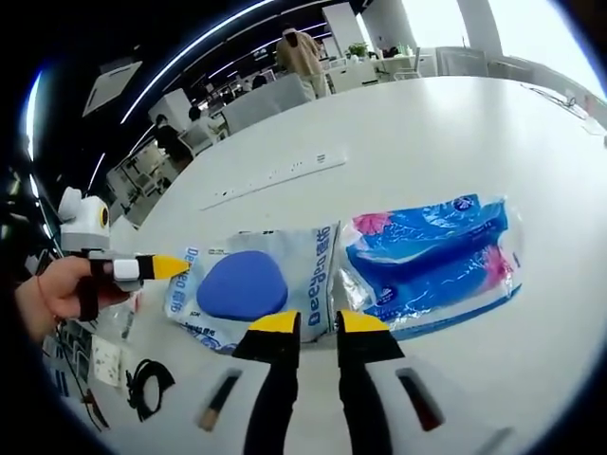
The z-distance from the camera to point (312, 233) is 19.0 cm.
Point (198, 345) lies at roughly 15.2 cm from the camera.
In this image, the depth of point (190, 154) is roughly 270.0 cm.
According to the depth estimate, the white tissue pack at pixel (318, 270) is 15.1 cm from the camera.
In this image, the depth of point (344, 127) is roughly 38.6 cm.
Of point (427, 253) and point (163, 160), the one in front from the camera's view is point (427, 253).
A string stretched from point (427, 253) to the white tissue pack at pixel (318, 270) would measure 8.2 cm.
